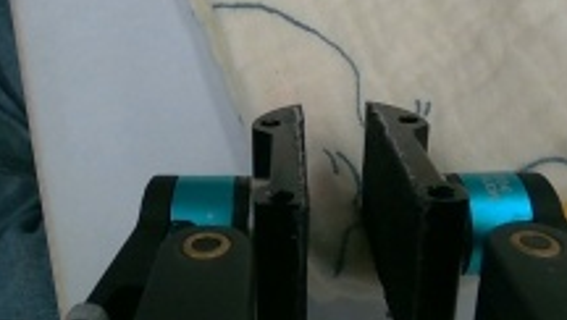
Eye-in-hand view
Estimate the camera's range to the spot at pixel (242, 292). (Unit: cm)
~6 centimeters.

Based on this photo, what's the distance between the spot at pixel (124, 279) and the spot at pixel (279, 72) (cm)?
~7 centimeters.

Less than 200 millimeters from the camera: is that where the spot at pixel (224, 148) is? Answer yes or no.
Yes.

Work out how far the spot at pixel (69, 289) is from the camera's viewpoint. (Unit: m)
~0.12 meters.

